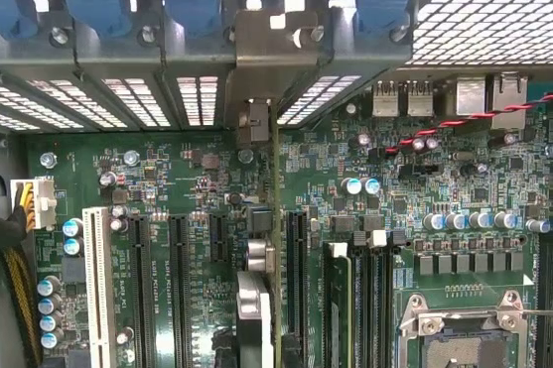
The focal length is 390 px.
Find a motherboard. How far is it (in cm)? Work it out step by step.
Pixel: (420, 236)
Opposite edges: (35, 242), (538, 270)
Size in the image = √((538 - 35)² + (270 - 242)²) = 504 px
Actual size ≈ 27.6 cm
Depth = focal length · actual size / size in the image = 390 · 27.6 / 504 = 21.4 cm
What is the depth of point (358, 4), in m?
0.085
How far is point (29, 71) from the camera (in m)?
0.098
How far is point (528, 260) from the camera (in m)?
0.219
